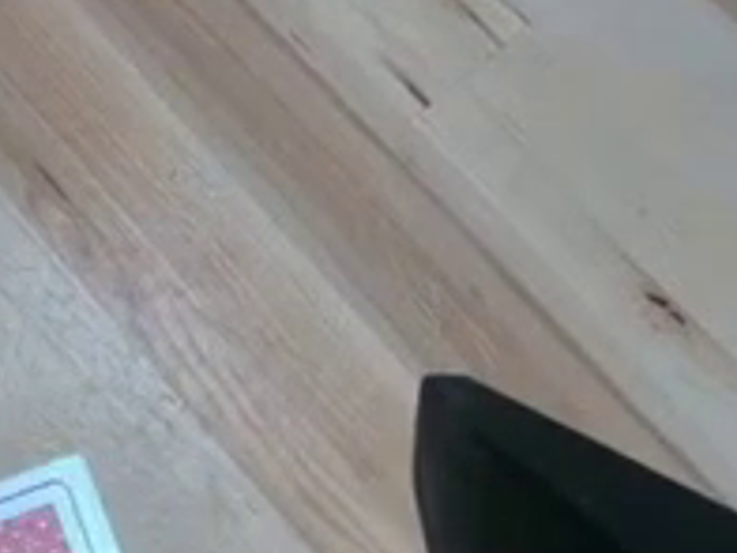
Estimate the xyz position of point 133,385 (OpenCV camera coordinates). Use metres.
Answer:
(-0.050, 0.023, 0.259)

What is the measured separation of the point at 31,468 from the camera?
0.812 feet

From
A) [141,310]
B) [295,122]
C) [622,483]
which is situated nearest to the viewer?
[622,483]

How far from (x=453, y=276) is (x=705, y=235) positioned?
64 millimetres

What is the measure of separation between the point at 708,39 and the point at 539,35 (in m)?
0.04

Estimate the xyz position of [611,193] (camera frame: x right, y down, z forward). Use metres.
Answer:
(0.055, -0.020, 0.310)

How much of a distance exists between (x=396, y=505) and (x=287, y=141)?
85 mm

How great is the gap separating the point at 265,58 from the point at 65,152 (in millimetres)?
54

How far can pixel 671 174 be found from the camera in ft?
1.04

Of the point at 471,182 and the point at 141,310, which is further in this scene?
the point at 471,182

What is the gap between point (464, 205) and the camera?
0.973 feet

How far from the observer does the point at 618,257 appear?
30.5 centimetres

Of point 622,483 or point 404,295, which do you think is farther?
point 404,295

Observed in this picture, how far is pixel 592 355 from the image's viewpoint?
0.968 ft

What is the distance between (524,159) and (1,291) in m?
0.13

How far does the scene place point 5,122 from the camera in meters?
0.27

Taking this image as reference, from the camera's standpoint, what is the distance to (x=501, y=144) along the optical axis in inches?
12.00

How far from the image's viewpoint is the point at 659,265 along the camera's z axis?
0.31 meters

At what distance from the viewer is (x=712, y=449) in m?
0.30

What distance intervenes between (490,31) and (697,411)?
0.10 metres

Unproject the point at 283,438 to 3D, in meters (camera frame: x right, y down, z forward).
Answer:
(-0.019, 0.034, 0.267)

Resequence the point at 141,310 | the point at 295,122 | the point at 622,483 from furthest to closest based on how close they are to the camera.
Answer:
the point at 295,122
the point at 141,310
the point at 622,483
